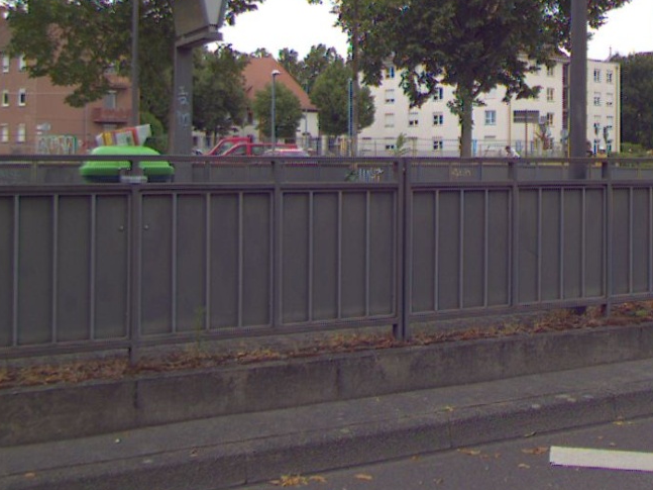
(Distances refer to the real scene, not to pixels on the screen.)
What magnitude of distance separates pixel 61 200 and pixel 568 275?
290 cm

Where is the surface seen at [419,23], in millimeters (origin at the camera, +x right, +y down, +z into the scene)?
(3016, -6872, 31572)

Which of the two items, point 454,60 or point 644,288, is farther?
point 454,60

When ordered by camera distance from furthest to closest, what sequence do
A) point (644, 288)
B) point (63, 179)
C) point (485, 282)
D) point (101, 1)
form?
point (101, 1)
point (644, 288)
point (485, 282)
point (63, 179)

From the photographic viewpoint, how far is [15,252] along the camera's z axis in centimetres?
460

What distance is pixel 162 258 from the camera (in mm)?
4875

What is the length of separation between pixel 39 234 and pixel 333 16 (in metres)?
26.8

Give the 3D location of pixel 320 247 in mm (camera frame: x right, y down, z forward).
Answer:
(-21, 7, 5217)

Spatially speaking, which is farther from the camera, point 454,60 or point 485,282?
point 454,60

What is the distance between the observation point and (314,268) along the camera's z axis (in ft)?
17.0

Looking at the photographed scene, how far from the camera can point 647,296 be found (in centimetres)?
640

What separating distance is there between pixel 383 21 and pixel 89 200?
2746 centimetres

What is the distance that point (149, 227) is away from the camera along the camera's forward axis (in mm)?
4835

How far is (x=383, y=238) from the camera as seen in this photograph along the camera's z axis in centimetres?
526

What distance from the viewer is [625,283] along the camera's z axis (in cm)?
608

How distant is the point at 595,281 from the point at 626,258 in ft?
0.85

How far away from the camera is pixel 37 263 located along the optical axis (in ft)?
15.4

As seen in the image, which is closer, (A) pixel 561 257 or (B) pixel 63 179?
(B) pixel 63 179

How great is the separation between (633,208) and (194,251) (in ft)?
9.21

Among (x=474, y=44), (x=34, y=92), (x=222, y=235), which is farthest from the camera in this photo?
(x=34, y=92)

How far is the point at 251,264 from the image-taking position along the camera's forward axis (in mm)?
5039

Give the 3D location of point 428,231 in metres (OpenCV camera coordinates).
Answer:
(0.56, -0.07, 5.41)

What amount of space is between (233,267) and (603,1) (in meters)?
32.0
